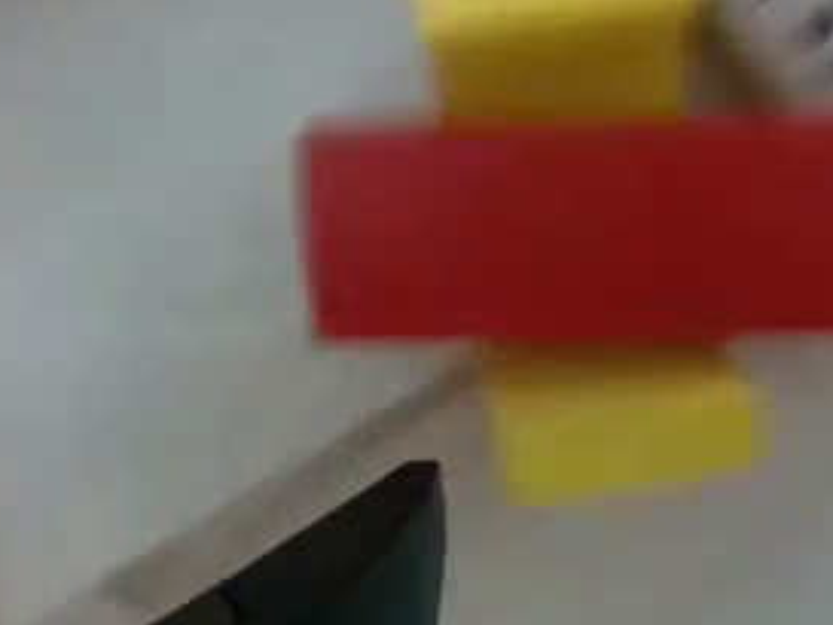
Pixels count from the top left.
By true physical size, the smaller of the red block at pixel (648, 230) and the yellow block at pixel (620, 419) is the yellow block.
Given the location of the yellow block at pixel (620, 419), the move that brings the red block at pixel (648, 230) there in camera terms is 0.3 cm to the left, 2.0 cm down and 0.5 cm forward.
